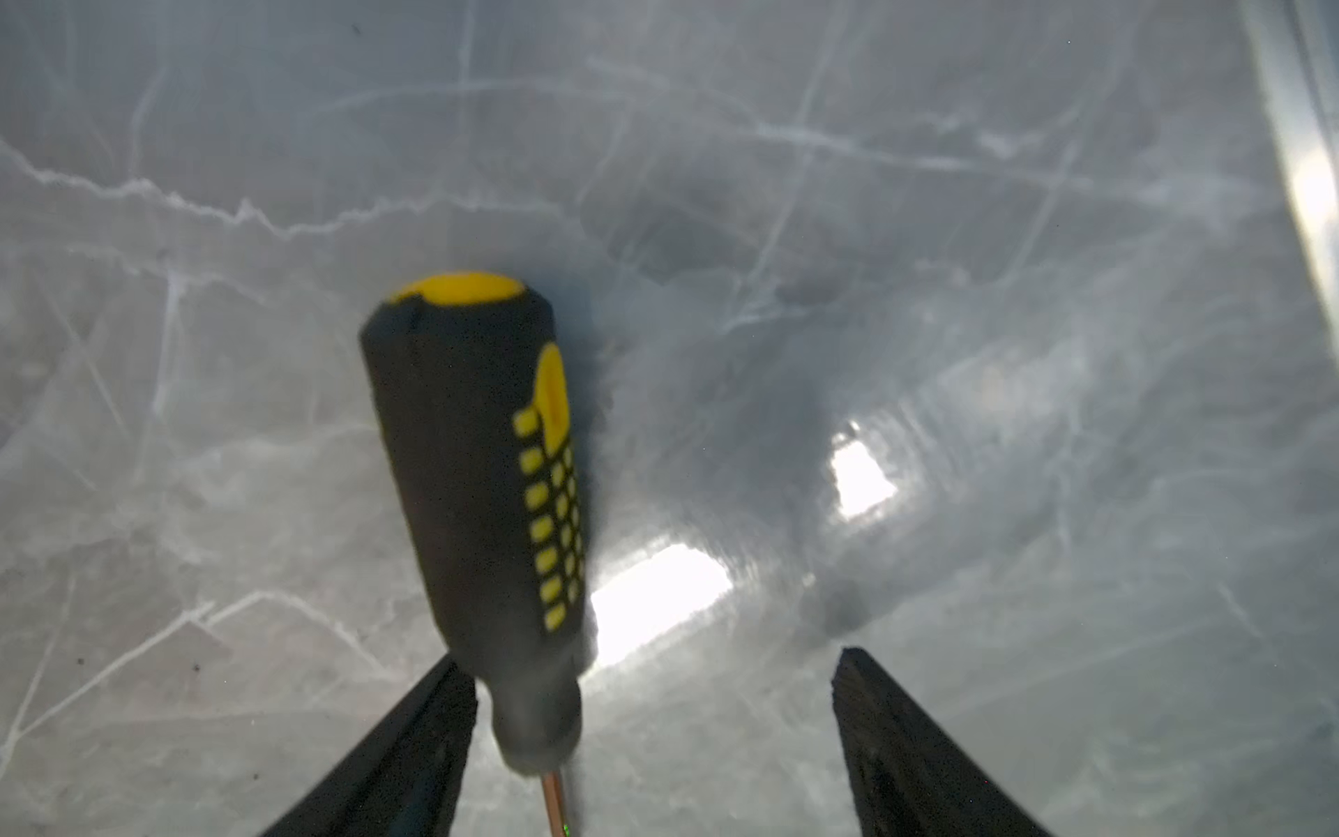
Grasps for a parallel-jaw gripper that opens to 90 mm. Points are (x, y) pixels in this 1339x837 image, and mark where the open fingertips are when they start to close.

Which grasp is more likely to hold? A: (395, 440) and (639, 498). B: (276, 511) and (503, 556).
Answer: A

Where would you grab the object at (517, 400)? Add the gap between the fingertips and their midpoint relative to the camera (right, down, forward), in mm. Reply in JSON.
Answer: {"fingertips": [[349, 490], [700, 511]], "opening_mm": 68, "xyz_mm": [-25, 17, 90]}

